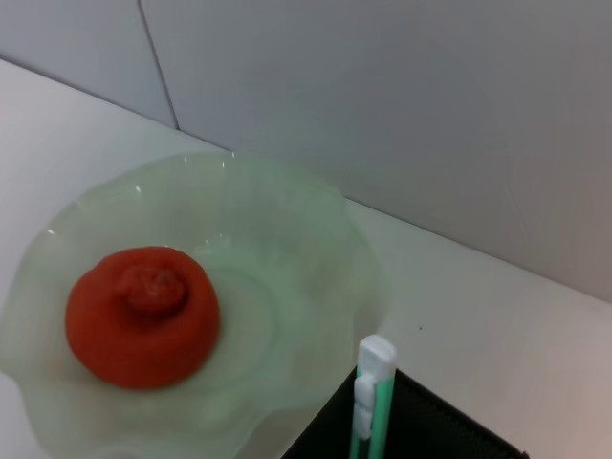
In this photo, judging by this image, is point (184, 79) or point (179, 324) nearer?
point (179, 324)

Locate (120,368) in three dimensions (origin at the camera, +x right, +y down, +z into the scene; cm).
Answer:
(-10.5, 7.6, 32.1)

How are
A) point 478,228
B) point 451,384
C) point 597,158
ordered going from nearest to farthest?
1. point 597,158
2. point 451,384
3. point 478,228

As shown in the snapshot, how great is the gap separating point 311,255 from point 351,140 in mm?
84

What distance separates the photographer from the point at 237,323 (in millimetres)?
375

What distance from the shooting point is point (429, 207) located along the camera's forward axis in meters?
0.401

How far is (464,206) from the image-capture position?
15.04 inches

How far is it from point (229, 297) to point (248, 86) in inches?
5.95

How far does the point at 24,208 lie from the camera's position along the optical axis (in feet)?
1.512

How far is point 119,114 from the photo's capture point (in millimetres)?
533

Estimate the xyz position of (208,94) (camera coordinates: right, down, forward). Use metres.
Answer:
(-0.080, -0.106, 0.449)

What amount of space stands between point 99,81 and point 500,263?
382mm

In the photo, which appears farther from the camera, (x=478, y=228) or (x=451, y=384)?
(x=478, y=228)

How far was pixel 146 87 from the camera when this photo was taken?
19.39 inches

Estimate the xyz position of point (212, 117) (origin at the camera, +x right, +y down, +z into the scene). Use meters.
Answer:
(-0.080, -0.092, 0.467)

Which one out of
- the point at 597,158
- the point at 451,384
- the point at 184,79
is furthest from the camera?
the point at 184,79

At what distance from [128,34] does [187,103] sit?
0.067 m

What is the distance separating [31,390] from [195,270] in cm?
12.4

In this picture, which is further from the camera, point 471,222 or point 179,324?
point 471,222

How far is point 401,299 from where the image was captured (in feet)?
1.261

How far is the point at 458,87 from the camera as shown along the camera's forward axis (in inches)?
12.52

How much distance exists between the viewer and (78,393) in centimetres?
35.1

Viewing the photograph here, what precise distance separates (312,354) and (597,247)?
0.182 m
